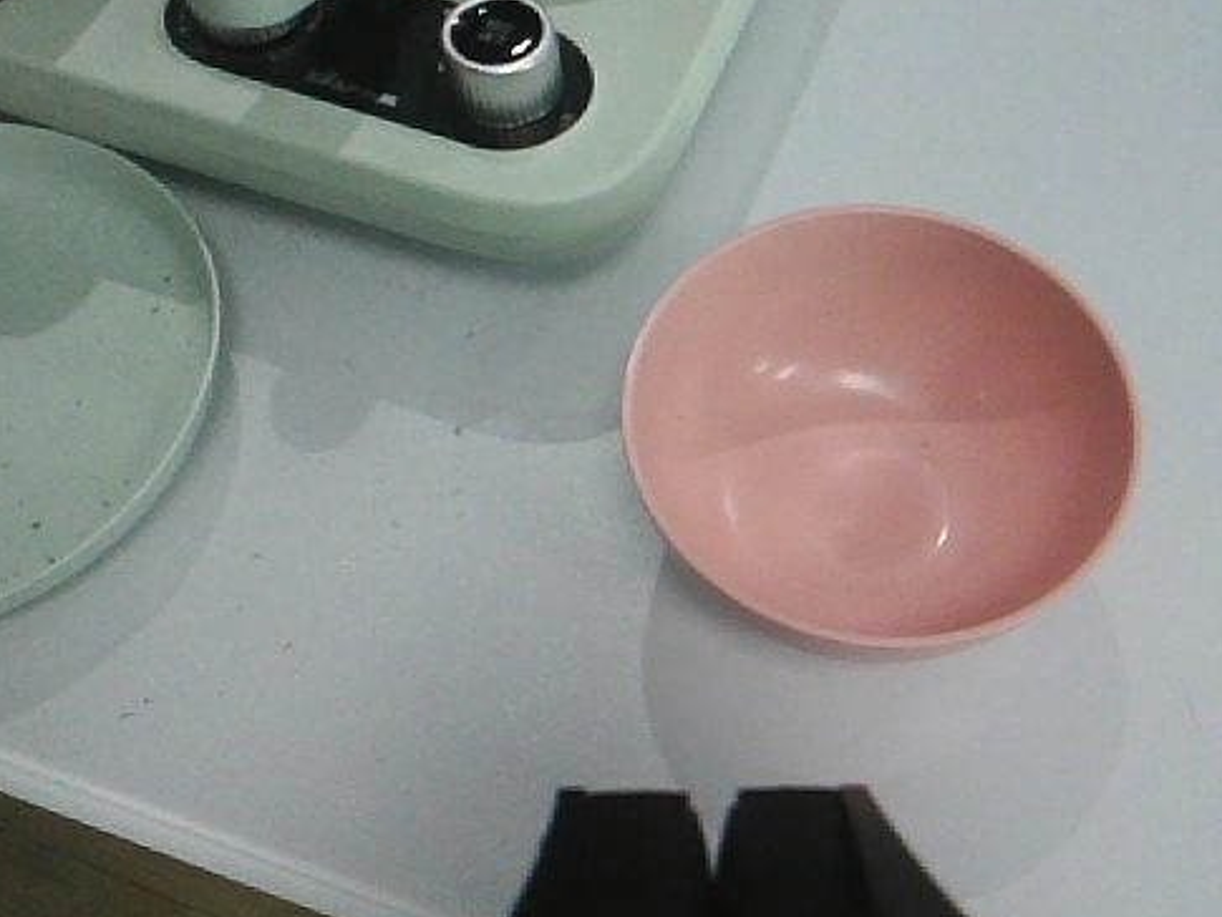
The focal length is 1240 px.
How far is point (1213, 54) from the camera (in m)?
0.462
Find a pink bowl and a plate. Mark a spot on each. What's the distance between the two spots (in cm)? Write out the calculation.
Pink bowl: at (885, 427), depth ~ 37.0 cm
Plate: at (56, 301), depth ~ 39.9 cm
Gap across the image ~ 26.4 cm
Depth gap = 39.9 - 37.0 = 2.9 cm
Total distance = sqrt(gap across the image**2 + depth gap**2) = sqrt(26.4**2 + 2.9**2) = 26.6 cm
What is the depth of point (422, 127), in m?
0.362
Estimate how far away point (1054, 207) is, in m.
0.430
